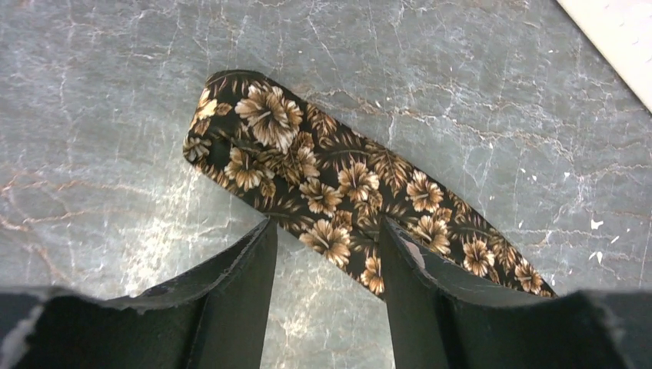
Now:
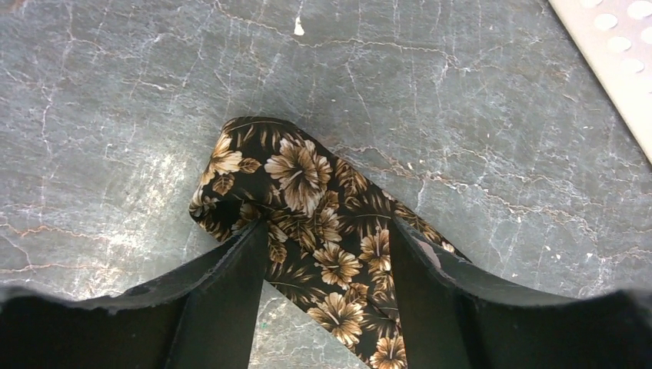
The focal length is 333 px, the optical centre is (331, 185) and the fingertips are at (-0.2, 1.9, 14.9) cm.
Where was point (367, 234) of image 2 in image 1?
[343, 168]
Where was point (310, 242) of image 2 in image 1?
[295, 177]
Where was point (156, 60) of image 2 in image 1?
[143, 33]
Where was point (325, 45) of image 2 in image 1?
[287, 3]
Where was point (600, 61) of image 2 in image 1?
out of view
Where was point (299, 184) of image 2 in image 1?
[268, 122]
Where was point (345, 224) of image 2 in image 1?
[321, 160]
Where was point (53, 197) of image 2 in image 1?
[78, 156]
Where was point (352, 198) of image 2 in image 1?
[325, 138]
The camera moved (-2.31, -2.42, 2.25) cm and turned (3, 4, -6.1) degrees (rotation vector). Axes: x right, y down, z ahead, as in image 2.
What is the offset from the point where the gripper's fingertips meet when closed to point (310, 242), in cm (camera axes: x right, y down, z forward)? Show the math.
Match in image 1: (295, 177)
Lens distortion: small
Without the rotation = (295, 177) rotated by (-3, -4, 6.1) degrees = (271, 189)
Shift in y = 189 − 242 = -53 px
Pixels from centre = 189 − 185 = 4 px
Depth = (focal length × move down − pixels from centre × move ahead) ÷ shift = (333 × (-2.42) − 4 × 2.25) ÷ (-53) = (-805.86 − 9) ÷ (-53) = -814.86 ÷ (-53) = 15.4 cm
Right of the camera = (x − centre x) × depth ÷ focal length = (310 − 331) × 15.4 ÷ 333 = -1.0 cm
Down from the camera = (y − centre y) × depth ÷ focal length = (242 − 185) × 15.4 ÷ 333 = 2.6 cm
From the fingertips = (right, down, depth) − fingertips = (-1.0, 2.6, 15.4) − (-0.2, 1.9, 14.9) = (-0.8, 0.7, 0.5) cm
Is that point where the fingertips would close? yes
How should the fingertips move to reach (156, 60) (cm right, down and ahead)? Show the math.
Match in image 1: (143, 33)
Lens distortion: small
Without the rotation = (143, 33) rotated by (-3, -4, 6.1) degrees = (133, 27)
Shift in y = 27 − 60 = -33 px
Pixels from centre = 27 − 185 = -158 px
Depth = (focal length × move down − pixels from centre × move ahead) ÷ shift = (333 × (-2.42) − (-158) × 2.25) ÷ (-33) = (-805.86 − (-355.5)) ÷ (-33) = -450.36 ÷ (-33) = 13.6 cm
Right of the camera = (x − centre x) × depth ÷ focal length = (156 − 331) × 13.6 ÷ 333 = -7.1 cm
Down from the camera = (y − centre y) × depth ÷ focal length = (60 − 185) × 13.6 ÷ 333 = -5.1 cm
From the fingertips = (right, down, depth) − fingertips = (-7.1, -5.1, 13.6) − (-0.2, 1.9, 14.9) = (-6.9, -7.0, -1.3) cm
Is that point where the fingertips would close? no
